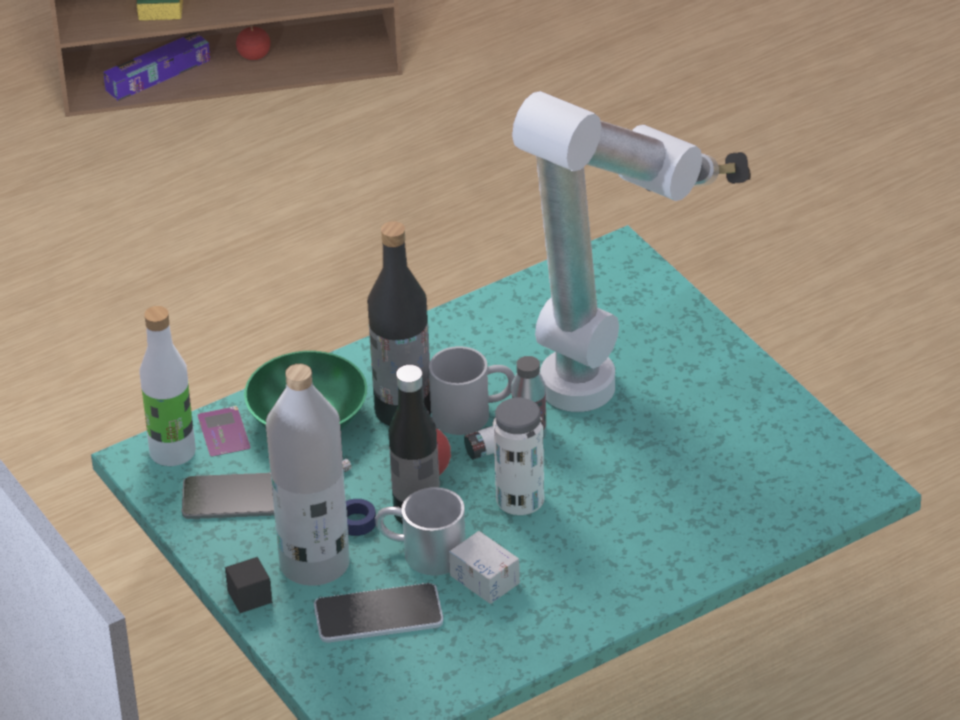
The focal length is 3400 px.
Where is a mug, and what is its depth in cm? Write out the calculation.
Location: (428, 528)
Edge pixels: (405, 550), (461, 500)
Apparent size = sqrt((461 - 405)**2 + (550 - 500)**2) = 75 px
Physical size ~ 9.3 cm
Distance = focal length * physical size / apparent size = 3400 * 9.3 / 75 = 421.6 cm
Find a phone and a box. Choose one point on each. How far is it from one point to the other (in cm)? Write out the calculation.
Phone: pixel (227, 496), depth ~ 431.5 cm
Box: pixel (484, 567), depth ~ 415.5 cm
Difference across the image ~ 33.5 cm
Depth difference = 431.5 - 415.5 = 16.0 cm
Total distance = sqrt(difference across the image**2 + depth difference**2) = sqrt(33.5**2 + 16.0**2) = 37.1 cm
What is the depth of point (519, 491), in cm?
425.1
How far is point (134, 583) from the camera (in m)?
5.082
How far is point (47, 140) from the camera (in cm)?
591.5
